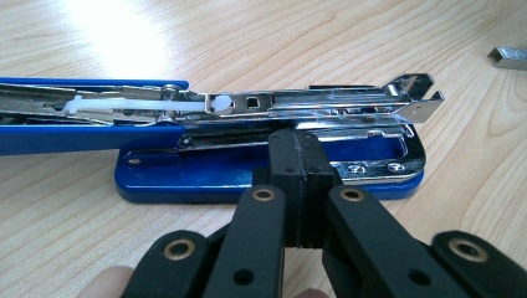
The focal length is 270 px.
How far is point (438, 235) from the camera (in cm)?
5.6
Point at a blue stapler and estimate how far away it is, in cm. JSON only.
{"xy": [189, 135], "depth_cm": 10.2}
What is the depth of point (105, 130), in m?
0.090
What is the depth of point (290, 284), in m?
0.097
